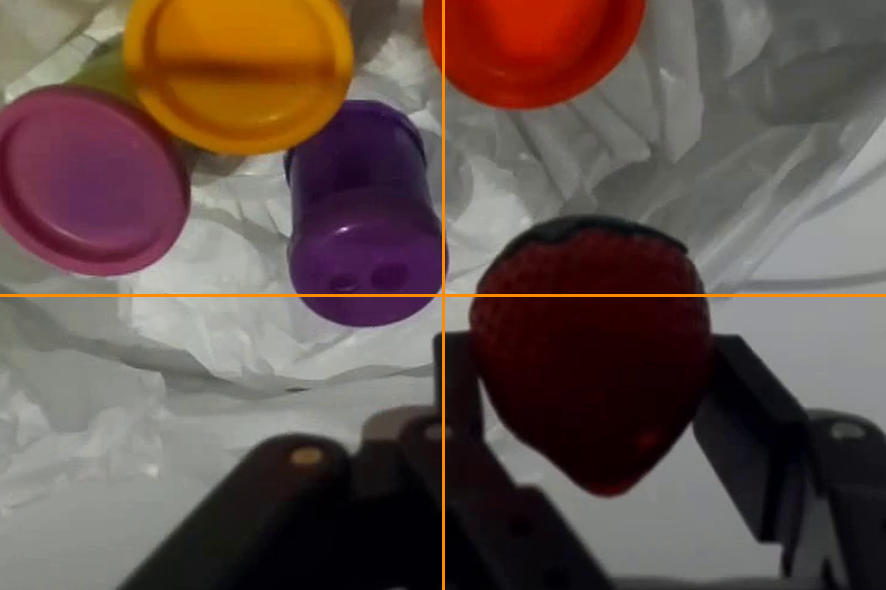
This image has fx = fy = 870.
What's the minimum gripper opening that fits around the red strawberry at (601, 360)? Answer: 4.5 cm
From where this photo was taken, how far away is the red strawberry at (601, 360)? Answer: 15.3 cm
